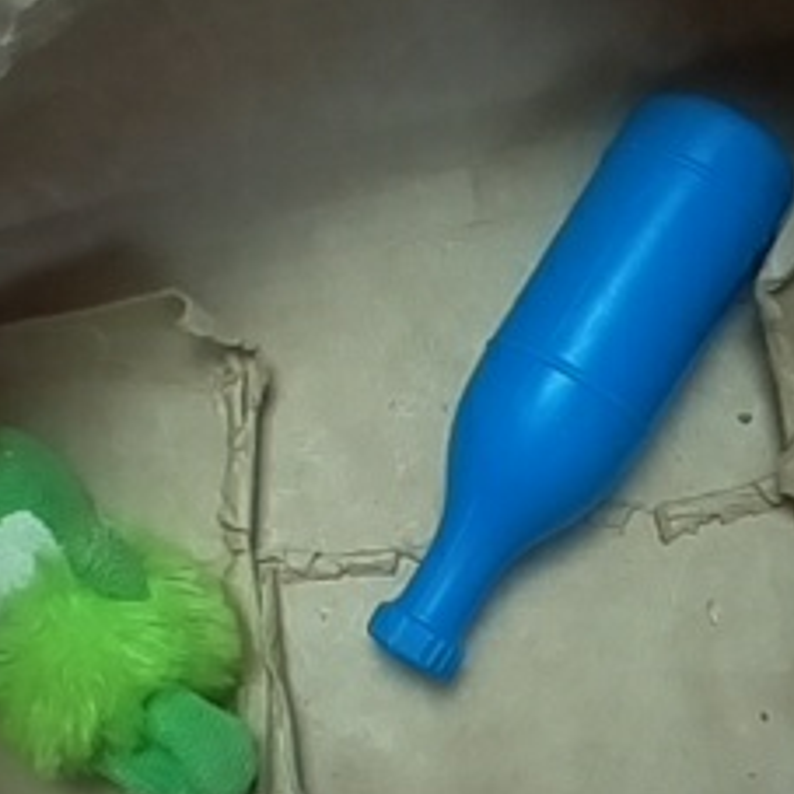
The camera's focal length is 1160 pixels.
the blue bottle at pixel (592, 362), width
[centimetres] About 3.1 centimetres across.
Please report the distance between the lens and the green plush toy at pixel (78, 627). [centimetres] Around 18.8 centimetres.
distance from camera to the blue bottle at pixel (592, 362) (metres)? About 0.195 metres.
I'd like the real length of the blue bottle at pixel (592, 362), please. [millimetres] around 109 millimetres
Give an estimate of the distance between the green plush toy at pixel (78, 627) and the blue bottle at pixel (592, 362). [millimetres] I get 96 millimetres.
